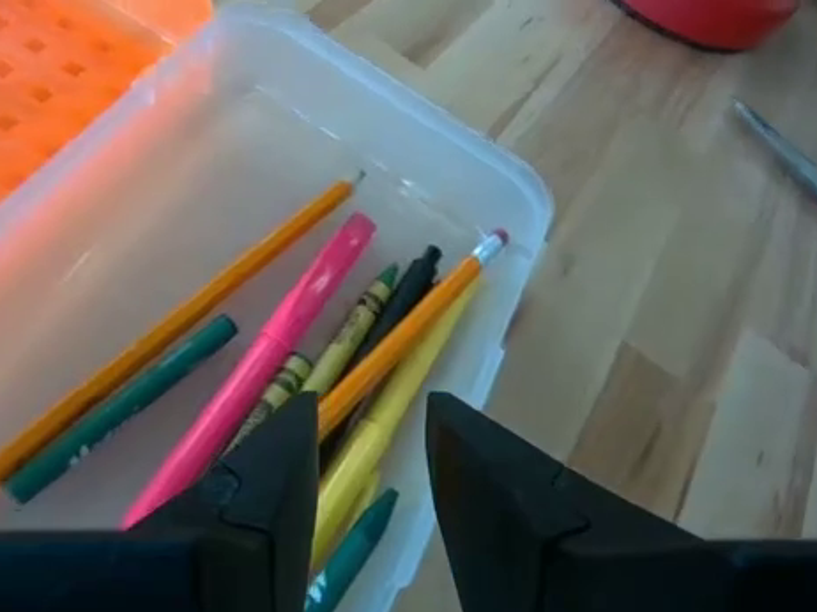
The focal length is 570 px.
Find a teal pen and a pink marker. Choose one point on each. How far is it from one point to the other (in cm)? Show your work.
Teal pen: at (152, 382), depth ≈ 16.4 cm
Pink marker: at (195, 451), depth ≈ 15.6 cm
Difference across the image ≈ 2.3 cm
Depth difference = 16.4 - 15.6 = 0.8 cm
Total distance = √(difference across the image² + depth difference²) = √(2.3² + 0.8²) = 2.4 cm
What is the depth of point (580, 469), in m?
0.198
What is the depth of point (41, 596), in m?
0.035
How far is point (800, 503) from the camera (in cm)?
21.5
